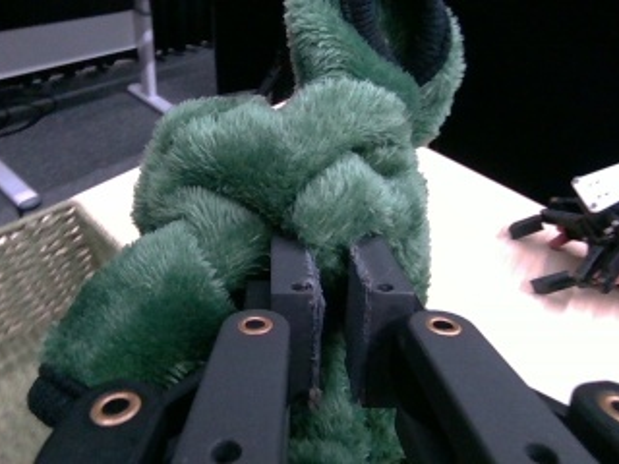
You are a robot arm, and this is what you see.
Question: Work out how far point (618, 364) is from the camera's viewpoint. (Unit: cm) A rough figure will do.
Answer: roughly 46 cm

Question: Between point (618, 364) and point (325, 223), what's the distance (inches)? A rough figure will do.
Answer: roughly 20 in

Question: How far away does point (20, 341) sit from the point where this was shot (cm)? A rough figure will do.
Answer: roughly 35 cm

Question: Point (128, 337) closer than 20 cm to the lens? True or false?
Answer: true

